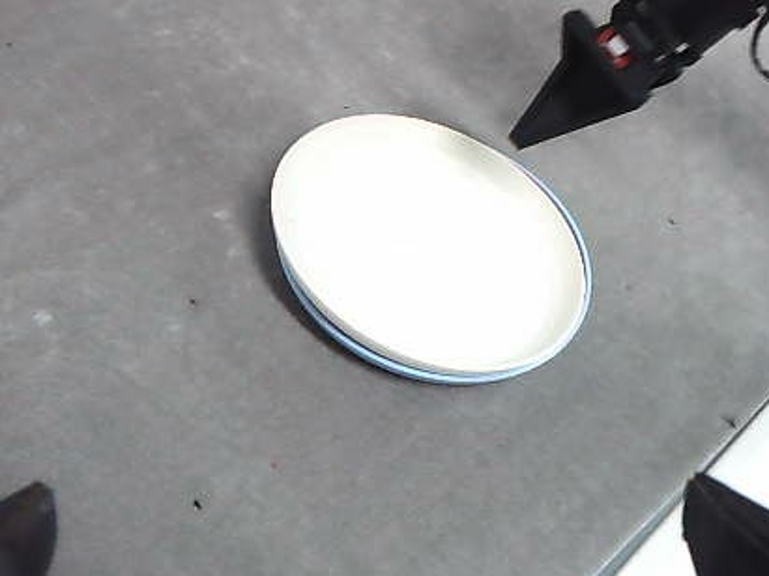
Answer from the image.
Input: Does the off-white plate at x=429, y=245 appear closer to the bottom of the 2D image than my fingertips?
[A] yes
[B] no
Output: B
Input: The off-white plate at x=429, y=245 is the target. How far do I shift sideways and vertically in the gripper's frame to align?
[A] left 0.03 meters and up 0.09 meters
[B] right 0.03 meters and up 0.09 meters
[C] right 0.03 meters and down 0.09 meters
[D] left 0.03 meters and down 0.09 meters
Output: C
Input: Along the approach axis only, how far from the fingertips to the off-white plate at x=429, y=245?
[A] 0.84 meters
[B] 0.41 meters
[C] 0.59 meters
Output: B
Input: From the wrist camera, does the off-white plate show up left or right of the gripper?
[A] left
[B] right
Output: B
